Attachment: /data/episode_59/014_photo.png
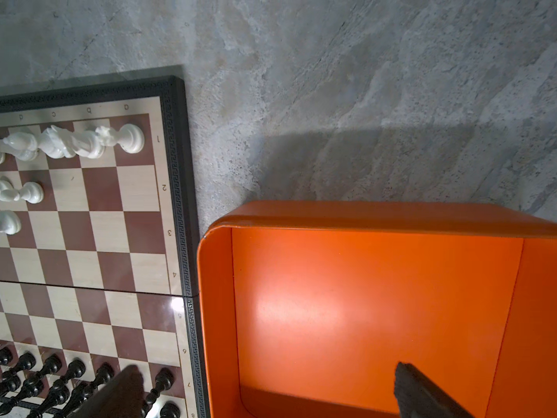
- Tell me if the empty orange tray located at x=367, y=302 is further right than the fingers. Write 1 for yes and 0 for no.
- 1
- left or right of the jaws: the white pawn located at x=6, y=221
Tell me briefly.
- It's left for the white pawn located at x=6, y=221.
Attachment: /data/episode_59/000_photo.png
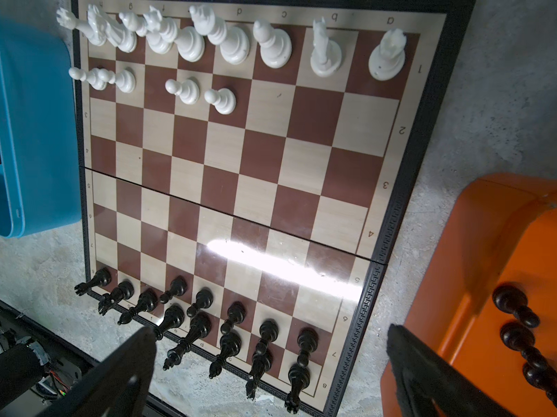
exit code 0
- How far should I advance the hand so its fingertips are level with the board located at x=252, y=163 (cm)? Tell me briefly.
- The board located at x=252, y=163: 10.5cm.
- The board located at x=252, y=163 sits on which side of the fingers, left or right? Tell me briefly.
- Left!
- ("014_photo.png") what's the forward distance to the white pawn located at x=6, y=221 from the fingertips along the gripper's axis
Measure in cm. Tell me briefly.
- 13.6cm ahead.
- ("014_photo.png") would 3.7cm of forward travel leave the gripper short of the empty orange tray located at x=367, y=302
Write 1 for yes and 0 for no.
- 1
